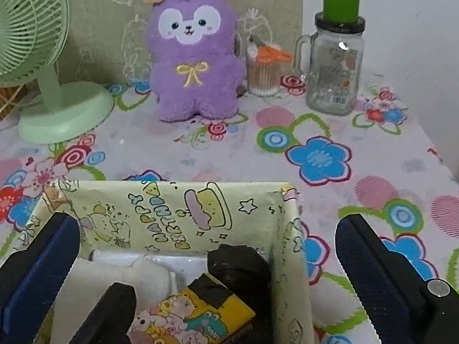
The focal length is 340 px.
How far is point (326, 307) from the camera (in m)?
0.237
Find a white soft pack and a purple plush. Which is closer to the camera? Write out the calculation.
White soft pack: at (150, 271), depth ≈ 22.1 cm
Purple plush: at (193, 57), depth ≈ 45.5 cm
Compare the depths: 22.1 < 45.5
Answer: white soft pack
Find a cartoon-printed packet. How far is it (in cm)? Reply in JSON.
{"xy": [193, 328], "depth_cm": 17.9}
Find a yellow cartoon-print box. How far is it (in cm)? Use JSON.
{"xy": [298, 268], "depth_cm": 17.8}
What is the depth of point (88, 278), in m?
0.209
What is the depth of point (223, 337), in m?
0.174
